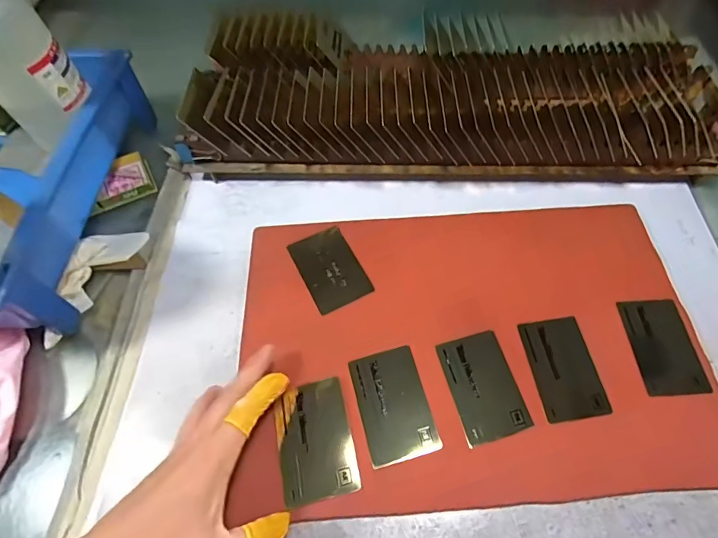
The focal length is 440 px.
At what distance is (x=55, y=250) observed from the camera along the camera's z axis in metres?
0.395

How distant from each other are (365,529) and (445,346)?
0.147 m

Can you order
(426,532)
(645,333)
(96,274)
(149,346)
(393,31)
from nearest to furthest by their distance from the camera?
(426,532) < (645,333) < (149,346) < (96,274) < (393,31)

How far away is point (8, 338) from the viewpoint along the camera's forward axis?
40.1 centimetres

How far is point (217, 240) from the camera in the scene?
45.1cm

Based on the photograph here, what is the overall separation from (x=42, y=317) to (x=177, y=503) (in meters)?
0.215

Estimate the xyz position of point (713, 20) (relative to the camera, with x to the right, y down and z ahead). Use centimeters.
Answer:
(61.1, -43.0, 69.3)

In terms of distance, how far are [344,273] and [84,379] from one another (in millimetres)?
246

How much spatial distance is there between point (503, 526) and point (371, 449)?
106mm

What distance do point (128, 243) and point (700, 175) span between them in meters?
0.601

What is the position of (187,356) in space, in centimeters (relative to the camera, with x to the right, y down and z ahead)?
(-14.3, 7.4, 38.8)

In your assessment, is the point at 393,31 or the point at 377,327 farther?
the point at 393,31

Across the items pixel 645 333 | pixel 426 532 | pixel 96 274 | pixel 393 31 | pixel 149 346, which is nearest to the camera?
pixel 426 532

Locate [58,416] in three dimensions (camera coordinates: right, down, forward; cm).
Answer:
(-24.5, 12.1, 38.9)

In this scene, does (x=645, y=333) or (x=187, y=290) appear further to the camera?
(x=187, y=290)

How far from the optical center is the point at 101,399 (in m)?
0.377

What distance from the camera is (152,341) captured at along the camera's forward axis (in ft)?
1.311

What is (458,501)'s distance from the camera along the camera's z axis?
1.011 feet

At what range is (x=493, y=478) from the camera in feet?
1.018

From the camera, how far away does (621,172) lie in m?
0.441

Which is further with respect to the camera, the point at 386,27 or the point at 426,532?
the point at 386,27

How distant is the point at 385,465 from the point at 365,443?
21mm

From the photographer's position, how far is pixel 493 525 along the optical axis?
29.9 centimetres
